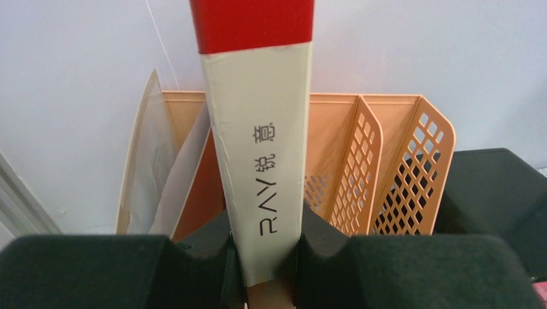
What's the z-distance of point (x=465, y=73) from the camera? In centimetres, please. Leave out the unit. 43.5
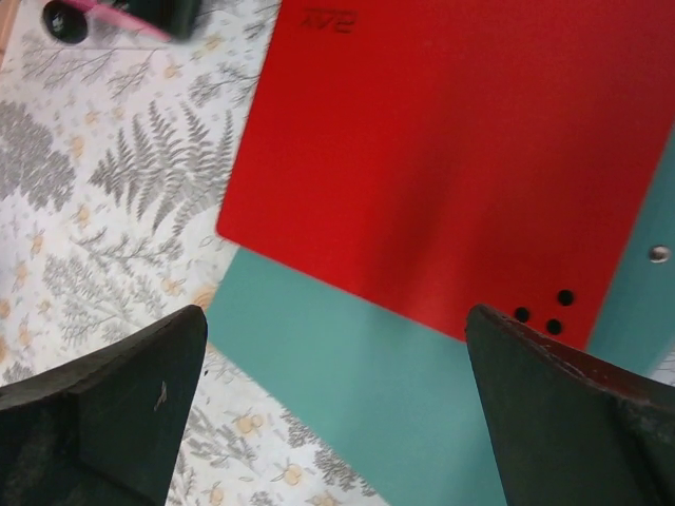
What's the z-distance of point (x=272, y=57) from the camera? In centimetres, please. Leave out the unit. 30.1
